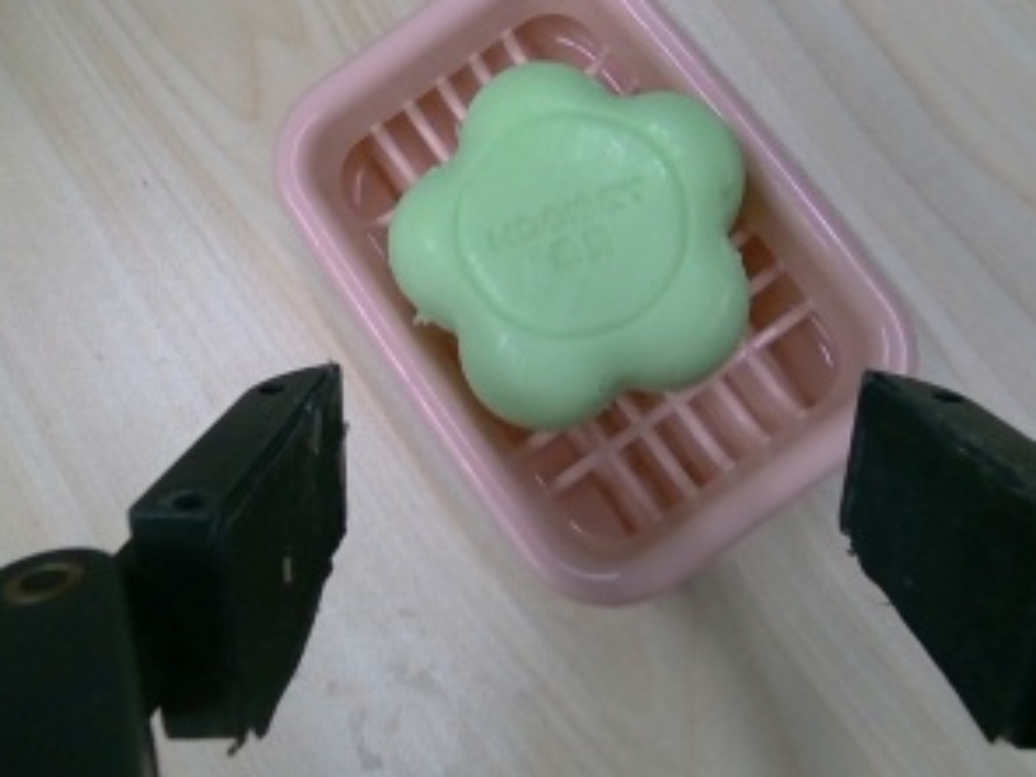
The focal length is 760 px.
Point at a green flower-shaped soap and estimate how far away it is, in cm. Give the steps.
Position in the image: (575, 236)
Edge pixels: (568, 64), (568, 428)
Span in pixels = 428 − 64 = 364 px
Physical span ≈ 6.4 cm
Distance = focal length × physical span / span in pixels = 760 × 6.4 / 364 = 13.4 cm
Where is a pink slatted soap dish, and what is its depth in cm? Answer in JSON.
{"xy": [358, 110], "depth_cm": 15.8}
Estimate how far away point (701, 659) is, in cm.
16.5
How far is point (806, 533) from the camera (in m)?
0.17
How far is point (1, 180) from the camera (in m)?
0.20
